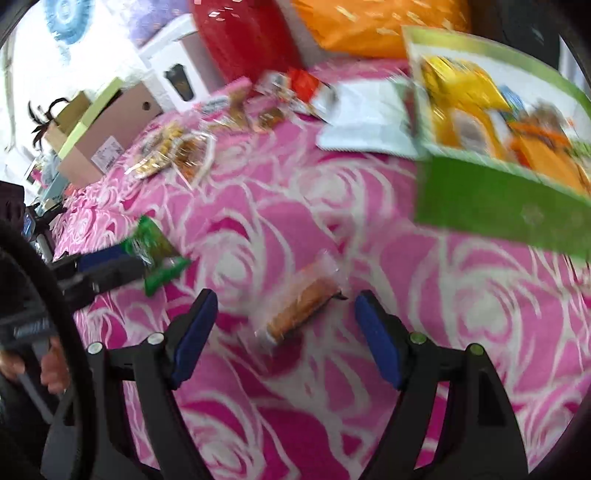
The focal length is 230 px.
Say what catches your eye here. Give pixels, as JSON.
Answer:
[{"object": "box", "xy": [499, 199]}, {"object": "clear-wrapped orange bar", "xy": [301, 307]}]

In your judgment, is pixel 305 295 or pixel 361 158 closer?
pixel 305 295

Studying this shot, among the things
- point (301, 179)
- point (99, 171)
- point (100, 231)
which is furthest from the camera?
point (99, 171)

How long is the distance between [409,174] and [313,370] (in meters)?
0.146

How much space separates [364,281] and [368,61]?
30.3 centimetres

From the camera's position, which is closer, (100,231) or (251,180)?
(251,180)

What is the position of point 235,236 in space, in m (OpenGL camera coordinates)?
(-0.038, -0.002, -0.168)

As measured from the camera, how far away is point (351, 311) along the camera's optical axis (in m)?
0.117

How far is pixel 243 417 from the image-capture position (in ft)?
0.327

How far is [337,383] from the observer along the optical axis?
0.099 metres

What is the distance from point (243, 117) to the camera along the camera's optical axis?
0.764 ft

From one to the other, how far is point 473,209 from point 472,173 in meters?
0.030

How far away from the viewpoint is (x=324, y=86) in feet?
0.625

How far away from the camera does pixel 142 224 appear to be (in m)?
0.169

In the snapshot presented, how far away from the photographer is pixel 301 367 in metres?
0.109

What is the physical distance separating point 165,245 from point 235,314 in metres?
0.086

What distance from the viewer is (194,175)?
0.224m

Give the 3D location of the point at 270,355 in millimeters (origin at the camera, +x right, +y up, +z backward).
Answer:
(-9, -71, -118)
